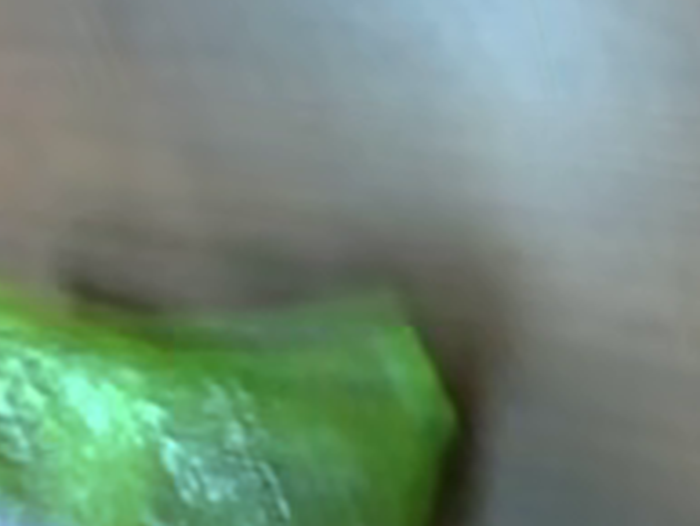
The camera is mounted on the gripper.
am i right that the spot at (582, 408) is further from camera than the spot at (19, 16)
No.
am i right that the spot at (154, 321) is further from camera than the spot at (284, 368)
Yes.
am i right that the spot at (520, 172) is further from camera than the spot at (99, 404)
No.
